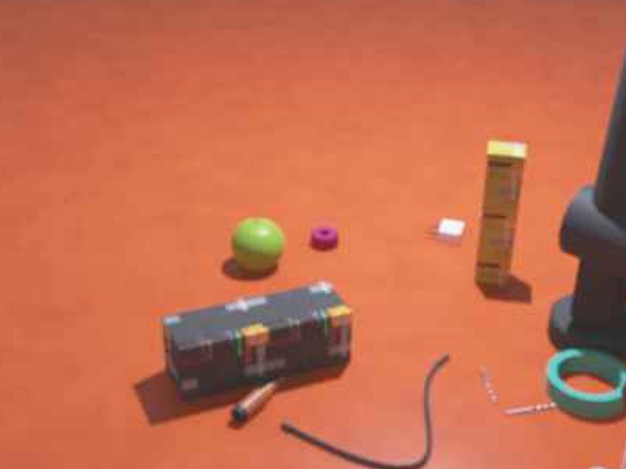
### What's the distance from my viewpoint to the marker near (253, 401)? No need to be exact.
112cm

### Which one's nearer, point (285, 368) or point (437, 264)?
point (285, 368)

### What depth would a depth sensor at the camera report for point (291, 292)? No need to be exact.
121cm

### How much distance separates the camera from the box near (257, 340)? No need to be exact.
115cm

